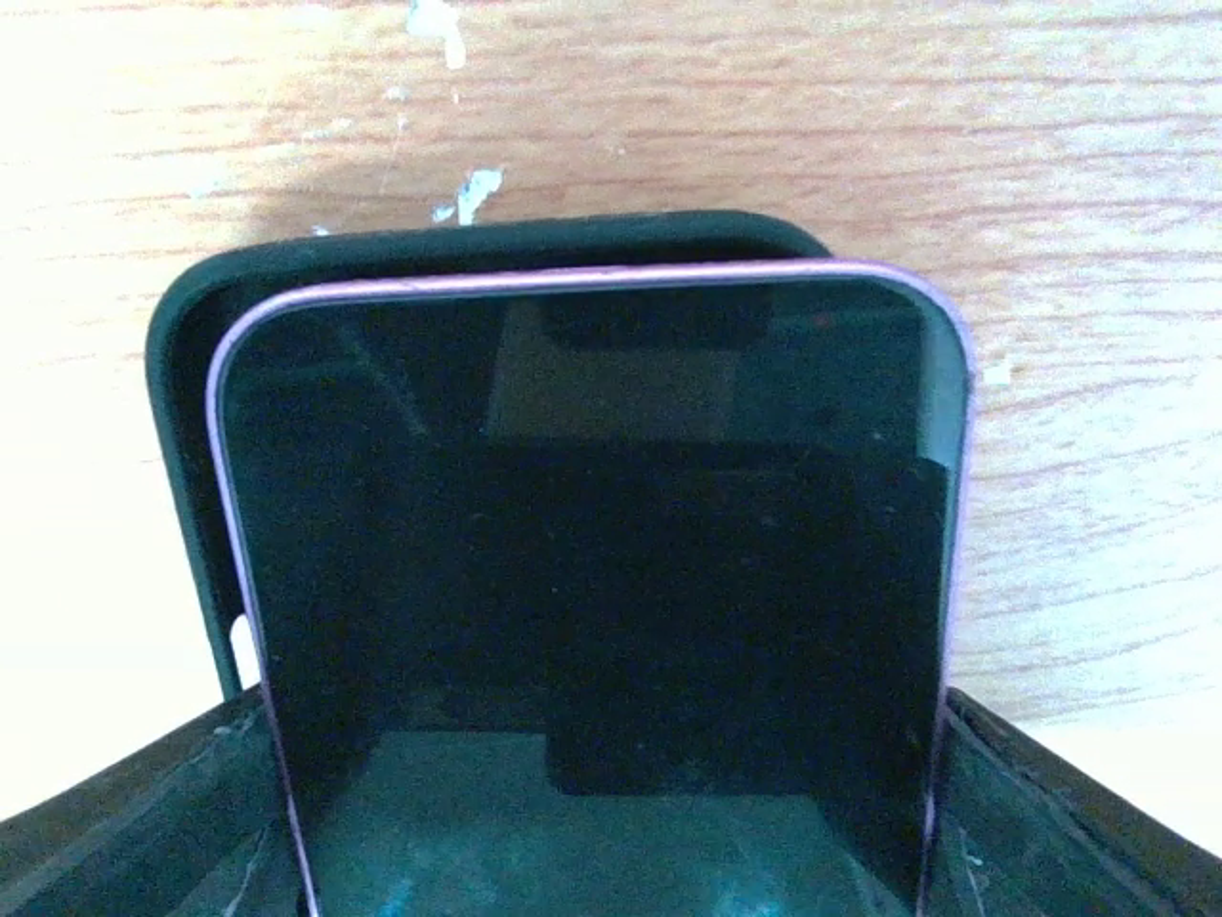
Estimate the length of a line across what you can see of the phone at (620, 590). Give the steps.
Real span ~ 7.0 cm
Edges: (245, 598), (949, 584)
Span in pixels = sqrt((949 - 245)**2 + (598 - 584)**2) = 704 px
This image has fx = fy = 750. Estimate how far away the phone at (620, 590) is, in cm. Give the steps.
Distance = focal length * real span / span in pixels = 750 * 7.0 / 704 = 7.5 cm
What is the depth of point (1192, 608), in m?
0.10
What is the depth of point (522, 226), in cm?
8.2
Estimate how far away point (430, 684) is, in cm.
7.6
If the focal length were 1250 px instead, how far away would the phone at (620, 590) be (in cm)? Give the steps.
Distance = focal length * real span / span in pixels = 1250 * 7.0 / 704 = 12.4 cm
